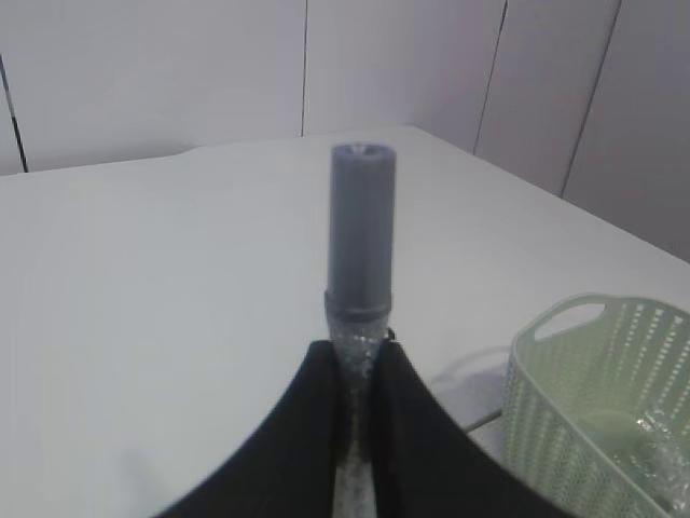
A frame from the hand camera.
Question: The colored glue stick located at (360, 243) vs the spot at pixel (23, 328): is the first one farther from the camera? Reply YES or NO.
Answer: NO

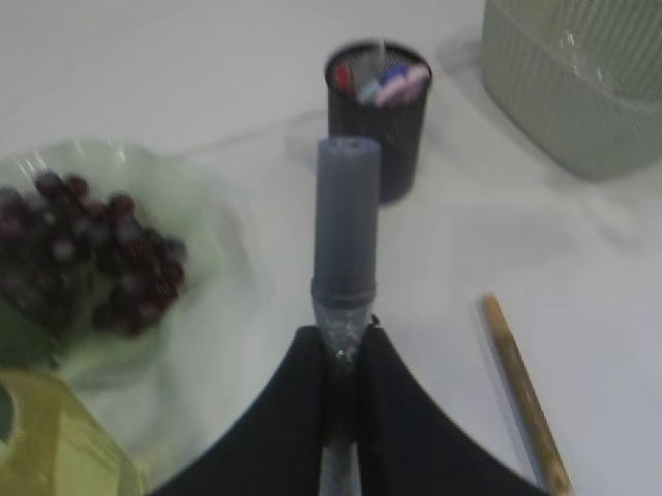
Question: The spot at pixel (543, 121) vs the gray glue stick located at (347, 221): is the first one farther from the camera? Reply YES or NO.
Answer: YES

